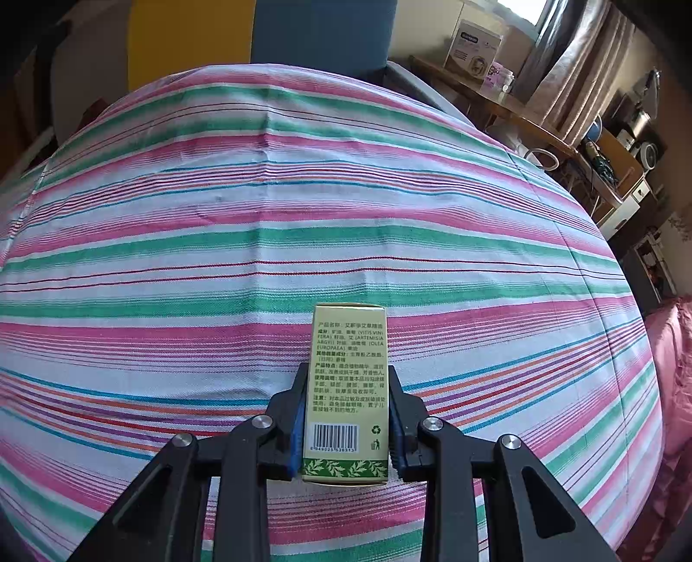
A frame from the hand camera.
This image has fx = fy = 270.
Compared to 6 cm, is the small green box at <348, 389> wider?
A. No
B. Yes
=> A
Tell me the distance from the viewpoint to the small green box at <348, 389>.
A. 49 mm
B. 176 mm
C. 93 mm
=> C
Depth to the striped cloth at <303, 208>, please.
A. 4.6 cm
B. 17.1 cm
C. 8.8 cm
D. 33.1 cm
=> B
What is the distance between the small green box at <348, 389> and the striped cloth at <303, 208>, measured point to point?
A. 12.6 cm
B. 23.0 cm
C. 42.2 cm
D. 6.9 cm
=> A
